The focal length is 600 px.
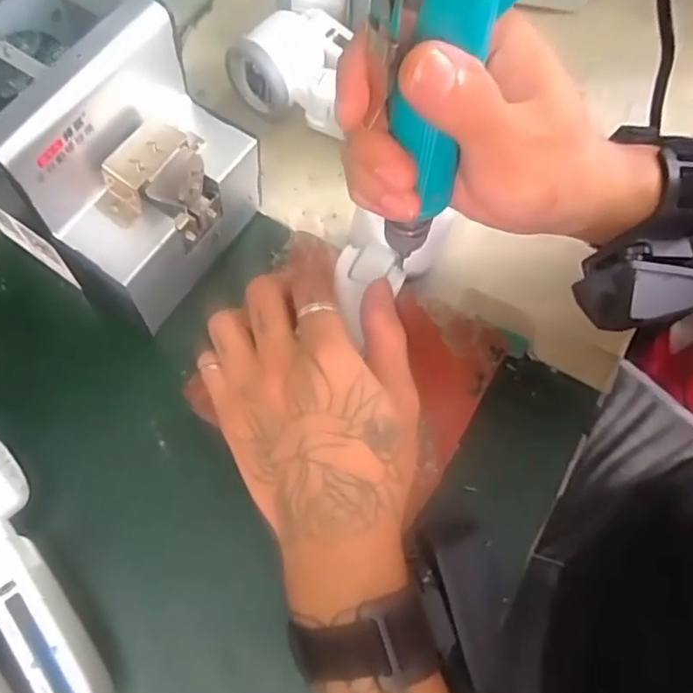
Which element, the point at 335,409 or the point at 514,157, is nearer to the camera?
the point at 514,157

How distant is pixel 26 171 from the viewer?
0.270 metres

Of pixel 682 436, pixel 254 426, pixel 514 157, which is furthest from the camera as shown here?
pixel 682 436

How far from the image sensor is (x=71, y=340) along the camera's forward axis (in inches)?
15.30

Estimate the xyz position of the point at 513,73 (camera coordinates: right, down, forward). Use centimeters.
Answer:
(6.1, -10.4, 23.7)

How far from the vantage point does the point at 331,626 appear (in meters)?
0.269

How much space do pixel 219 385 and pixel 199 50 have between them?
0.308 meters

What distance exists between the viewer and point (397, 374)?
306 mm

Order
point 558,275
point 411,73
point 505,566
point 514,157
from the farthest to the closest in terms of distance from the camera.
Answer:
point 558,275
point 505,566
point 514,157
point 411,73

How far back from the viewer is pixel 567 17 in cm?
50.2

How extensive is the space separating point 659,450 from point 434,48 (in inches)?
16.77

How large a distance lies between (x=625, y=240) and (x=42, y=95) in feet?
0.957

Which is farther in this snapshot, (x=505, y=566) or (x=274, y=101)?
(x=274, y=101)

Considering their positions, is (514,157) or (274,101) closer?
(514,157)

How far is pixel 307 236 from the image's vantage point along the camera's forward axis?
0.379m

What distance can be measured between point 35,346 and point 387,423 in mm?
248

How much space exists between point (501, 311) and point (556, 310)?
34mm

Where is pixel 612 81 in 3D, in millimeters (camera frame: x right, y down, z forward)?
(196, -201, 482)

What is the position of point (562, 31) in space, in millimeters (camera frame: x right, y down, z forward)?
(168, -253, 502)

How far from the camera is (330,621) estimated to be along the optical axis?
27.0cm

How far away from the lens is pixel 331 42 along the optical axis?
430 millimetres

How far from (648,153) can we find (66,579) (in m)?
0.373

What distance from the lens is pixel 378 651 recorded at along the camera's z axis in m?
0.262
